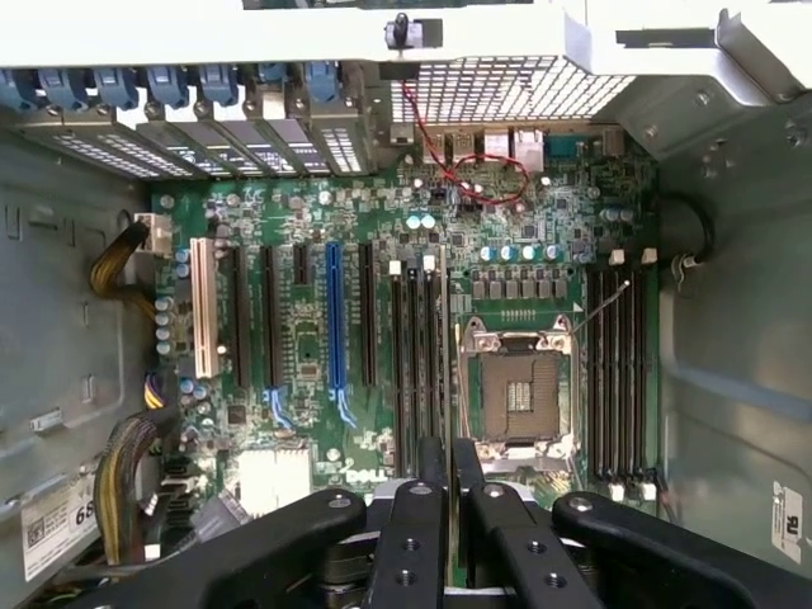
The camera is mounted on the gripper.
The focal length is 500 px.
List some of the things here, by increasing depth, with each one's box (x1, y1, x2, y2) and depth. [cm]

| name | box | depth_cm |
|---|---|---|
| blue plastic latch | [38, 69, 89, 110] | 19.0 |
| blue plastic latch | [147, 66, 189, 109] | 19.0 |
| blue plastic latch | [199, 65, 239, 107] | 19.1 |
| blue plastic latch | [94, 67, 140, 110] | 19.1 |
| blue plastic latch | [304, 61, 339, 103] | 19.1 |
| blue plastic latch | [258, 63, 287, 84] | 19.4 |
| black yellow cable bundle | [94, 406, 178, 565] | 23.7 |
| black yellow cable bundle | [90, 222, 155, 318] | 24.6 |
| red wire | [402, 82, 530, 206] | 28.1 |
| white expansion slot | [190, 239, 219, 378] | 29.9 |
| black RAM slot | [293, 244, 311, 285] | 30.5 |
| blue expansion slot | [326, 242, 355, 428] | 30.7 |
| black RAM slot | [228, 247, 251, 390] | 30.8 |
| black RAM slot | [260, 246, 283, 388] | 31.0 |
| black RAM slot | [359, 242, 377, 387] | 31.2 |
| black RAM slot | [632, 273, 647, 472] | 31.6 |
| green motherboard | [152, 136, 657, 515] | 31.8 |
| black RAM slot | [391, 275, 409, 478] | 31.8 |
| black RAM slot | [586, 272, 604, 478] | 32.0 |

